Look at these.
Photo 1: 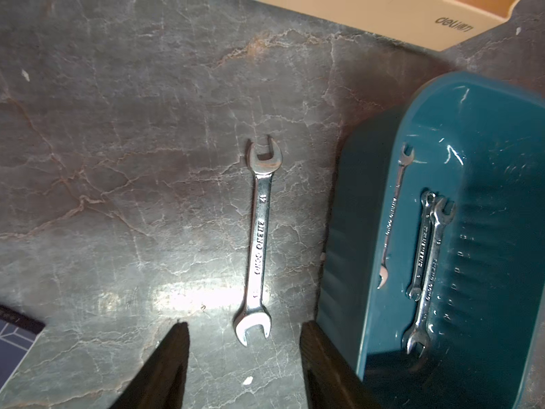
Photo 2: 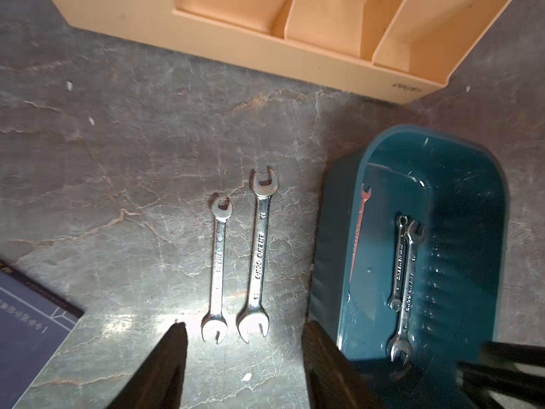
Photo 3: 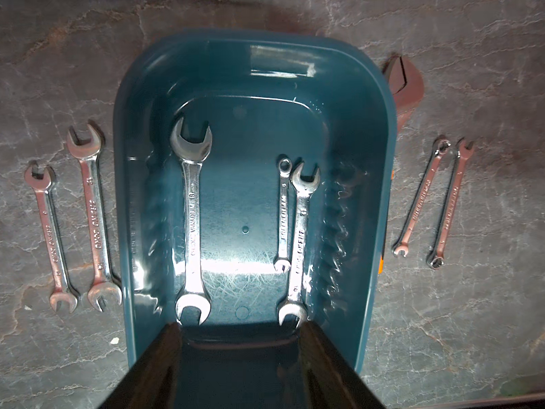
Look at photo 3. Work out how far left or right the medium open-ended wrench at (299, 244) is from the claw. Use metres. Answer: right 0.054
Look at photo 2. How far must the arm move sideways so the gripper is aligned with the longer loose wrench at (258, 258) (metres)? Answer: right 0.013
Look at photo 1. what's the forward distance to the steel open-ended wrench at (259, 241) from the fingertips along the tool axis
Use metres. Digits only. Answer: 0.083
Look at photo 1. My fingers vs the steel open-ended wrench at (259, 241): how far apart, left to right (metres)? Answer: right 0.011
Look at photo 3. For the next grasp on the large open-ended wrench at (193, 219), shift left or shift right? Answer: left
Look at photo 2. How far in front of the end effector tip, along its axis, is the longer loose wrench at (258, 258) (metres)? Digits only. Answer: 0.108
